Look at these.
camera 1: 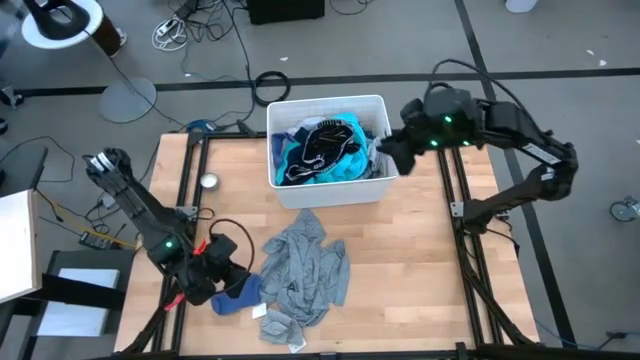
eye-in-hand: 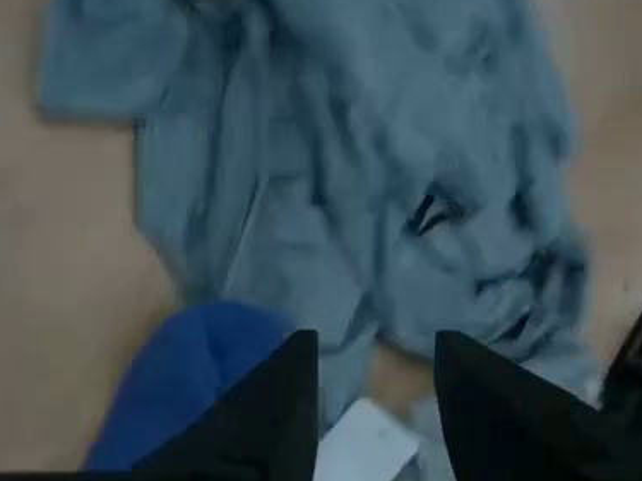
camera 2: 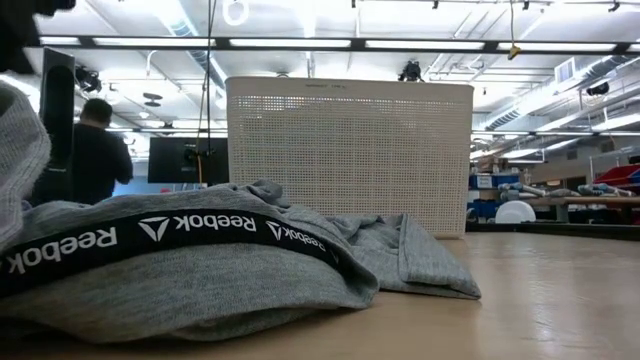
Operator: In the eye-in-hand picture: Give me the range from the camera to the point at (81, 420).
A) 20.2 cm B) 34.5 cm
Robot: A
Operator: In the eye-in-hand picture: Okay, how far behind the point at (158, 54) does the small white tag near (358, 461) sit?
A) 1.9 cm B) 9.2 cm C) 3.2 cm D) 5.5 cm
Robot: C
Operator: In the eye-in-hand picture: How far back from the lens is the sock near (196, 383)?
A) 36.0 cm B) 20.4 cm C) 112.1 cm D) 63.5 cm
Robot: B
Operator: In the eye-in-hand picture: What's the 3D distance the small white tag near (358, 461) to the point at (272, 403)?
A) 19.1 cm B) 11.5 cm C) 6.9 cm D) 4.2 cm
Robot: A
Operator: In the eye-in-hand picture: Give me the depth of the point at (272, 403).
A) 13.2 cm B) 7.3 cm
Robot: B
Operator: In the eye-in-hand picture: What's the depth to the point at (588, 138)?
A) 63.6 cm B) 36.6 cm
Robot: B
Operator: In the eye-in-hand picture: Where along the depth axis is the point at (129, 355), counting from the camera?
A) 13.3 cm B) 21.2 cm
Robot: B
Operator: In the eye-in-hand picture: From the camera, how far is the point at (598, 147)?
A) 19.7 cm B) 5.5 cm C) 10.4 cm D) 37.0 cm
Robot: D
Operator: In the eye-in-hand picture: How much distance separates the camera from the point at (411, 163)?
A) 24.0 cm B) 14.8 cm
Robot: A
